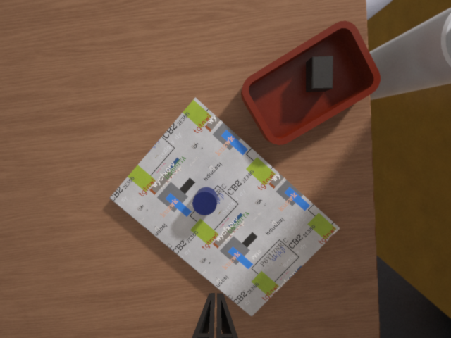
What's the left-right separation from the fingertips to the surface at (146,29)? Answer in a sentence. Measured sideways from the fingers, the position of the surface at (146,29) is 8.6 centimetres to the left.
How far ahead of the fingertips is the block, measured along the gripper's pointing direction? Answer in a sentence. The axial distance from the jaws to the block is 21.4 centimetres.
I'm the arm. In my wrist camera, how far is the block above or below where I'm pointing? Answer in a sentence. In the wrist camera image, the vertical offset of the block from the gripper's pointing line is 13.5 centimetres up.
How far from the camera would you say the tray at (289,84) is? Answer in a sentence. The scene depth at the tray is 34.1 centimetres.
